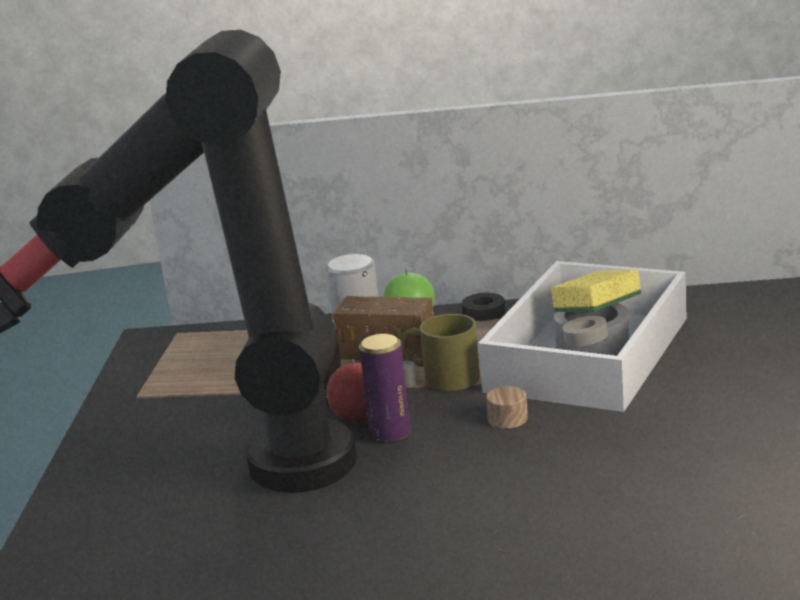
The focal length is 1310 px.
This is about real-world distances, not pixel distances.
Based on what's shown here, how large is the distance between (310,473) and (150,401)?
0.382 meters

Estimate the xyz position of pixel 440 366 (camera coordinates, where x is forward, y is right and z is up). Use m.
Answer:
(1.793, 0.055, -0.091)

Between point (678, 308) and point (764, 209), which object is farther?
point (764, 209)

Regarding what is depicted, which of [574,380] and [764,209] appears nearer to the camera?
[574,380]

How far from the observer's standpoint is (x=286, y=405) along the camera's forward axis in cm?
156.5

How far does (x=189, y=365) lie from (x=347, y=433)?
1.327 feet

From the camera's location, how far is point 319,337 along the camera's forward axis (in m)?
1.581

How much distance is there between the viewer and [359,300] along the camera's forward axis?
6.357 feet

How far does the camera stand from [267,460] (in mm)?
1613

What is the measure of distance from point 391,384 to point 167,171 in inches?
15.13

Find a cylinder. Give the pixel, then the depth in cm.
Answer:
[506,407], 168.4 cm

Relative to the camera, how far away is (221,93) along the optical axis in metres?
1.419

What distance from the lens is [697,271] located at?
7.890ft

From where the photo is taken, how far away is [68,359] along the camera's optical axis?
12.581 feet

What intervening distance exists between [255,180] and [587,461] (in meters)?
0.527

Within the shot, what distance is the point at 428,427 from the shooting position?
1.721 m

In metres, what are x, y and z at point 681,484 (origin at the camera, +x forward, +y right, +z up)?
(1.533, 0.328, -0.215)

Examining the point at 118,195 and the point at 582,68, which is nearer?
the point at 118,195
